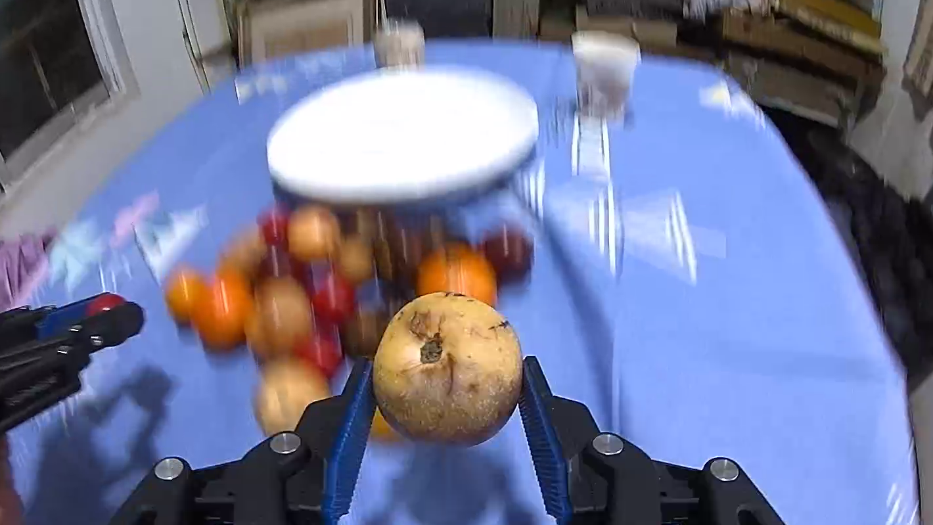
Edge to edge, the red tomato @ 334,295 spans 1.1 inches.
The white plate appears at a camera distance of 15.6 inches.
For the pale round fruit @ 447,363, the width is 1.6 inches.
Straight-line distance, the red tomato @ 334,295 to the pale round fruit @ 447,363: 5.6 inches.
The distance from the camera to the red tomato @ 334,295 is 9.1 inches.
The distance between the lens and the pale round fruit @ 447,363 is 4.1 inches.
